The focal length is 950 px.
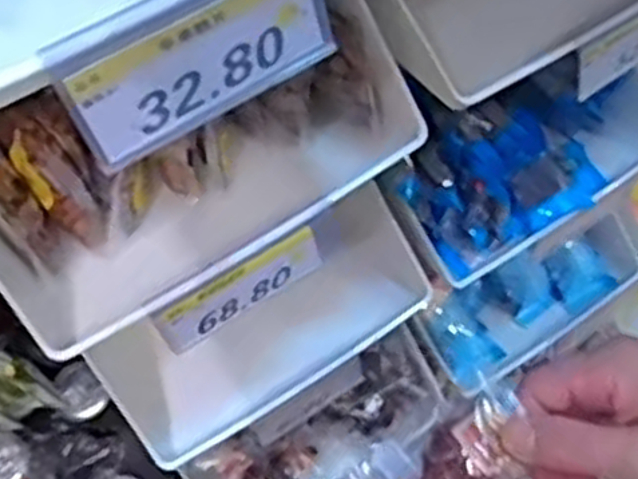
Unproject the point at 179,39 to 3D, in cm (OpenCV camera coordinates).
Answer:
(-3.8, -5.7, 26.5)

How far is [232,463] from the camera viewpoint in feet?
2.630

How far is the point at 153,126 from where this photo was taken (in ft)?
0.925

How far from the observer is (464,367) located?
2.809ft

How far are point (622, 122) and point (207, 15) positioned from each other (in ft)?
1.757

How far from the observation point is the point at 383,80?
0.472m

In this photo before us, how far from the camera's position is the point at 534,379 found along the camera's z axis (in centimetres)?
45.4

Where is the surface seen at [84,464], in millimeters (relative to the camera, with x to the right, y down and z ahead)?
(-204, 195, 894)

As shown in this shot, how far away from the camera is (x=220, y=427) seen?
648mm

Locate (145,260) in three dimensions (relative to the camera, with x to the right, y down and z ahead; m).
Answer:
(-0.086, 0.008, 0.490)

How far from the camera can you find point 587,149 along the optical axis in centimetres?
73.7

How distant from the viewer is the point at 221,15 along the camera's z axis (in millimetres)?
266

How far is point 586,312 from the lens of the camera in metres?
0.888
